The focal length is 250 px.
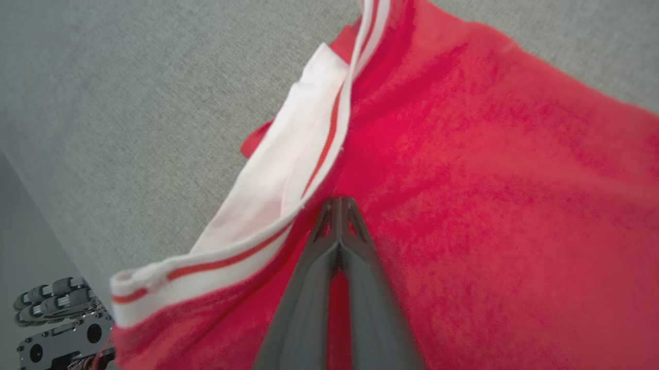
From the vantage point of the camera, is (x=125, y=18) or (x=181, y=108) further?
(x=125, y=18)

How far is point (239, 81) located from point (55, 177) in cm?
14.4

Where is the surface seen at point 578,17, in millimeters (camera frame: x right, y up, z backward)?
(129, 85, -122)

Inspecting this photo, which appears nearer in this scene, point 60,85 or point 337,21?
point 337,21

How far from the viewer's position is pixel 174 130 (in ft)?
0.465

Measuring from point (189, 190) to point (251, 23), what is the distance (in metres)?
0.103

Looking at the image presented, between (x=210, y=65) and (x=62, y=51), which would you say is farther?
(x=62, y=51)

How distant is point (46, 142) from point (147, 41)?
102mm

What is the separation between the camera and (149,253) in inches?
5.30

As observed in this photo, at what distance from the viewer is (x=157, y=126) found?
0.475ft

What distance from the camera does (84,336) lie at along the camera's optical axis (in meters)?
0.317

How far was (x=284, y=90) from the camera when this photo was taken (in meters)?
0.133

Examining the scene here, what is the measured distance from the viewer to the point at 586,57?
11.5 cm

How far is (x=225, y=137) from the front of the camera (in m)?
0.134

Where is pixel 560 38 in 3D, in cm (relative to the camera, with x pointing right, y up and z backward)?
(11.5, 7.2, -11.9)

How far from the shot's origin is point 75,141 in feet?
0.524

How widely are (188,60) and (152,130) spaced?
0.047 metres
